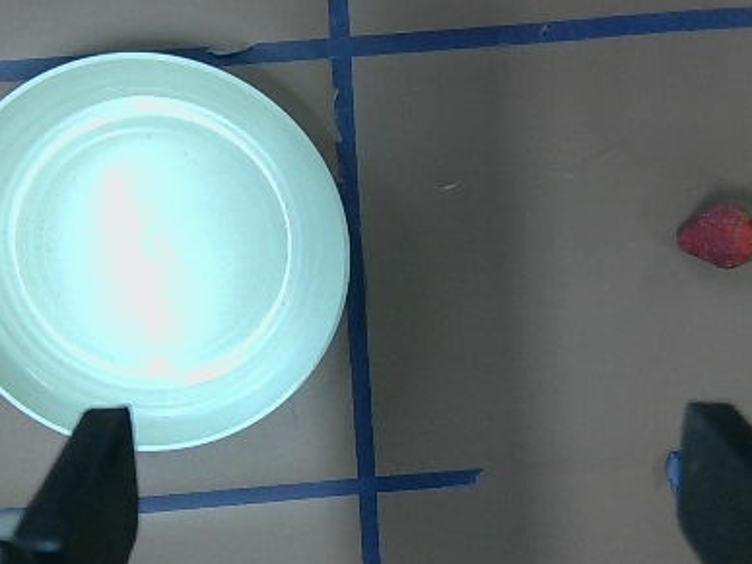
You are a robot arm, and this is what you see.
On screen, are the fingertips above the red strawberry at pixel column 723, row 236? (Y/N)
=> N.
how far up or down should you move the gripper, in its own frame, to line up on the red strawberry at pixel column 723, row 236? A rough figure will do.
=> Down by 0.03 m.
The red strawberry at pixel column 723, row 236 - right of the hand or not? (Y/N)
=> Y.
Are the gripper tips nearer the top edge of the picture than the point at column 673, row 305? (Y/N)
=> N.
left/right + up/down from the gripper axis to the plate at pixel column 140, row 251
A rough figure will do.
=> Left by 0.12 m / down by 0.04 m.
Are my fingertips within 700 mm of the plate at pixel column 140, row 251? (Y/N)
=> Y.
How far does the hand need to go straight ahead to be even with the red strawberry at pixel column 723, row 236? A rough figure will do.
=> 0.29 m.
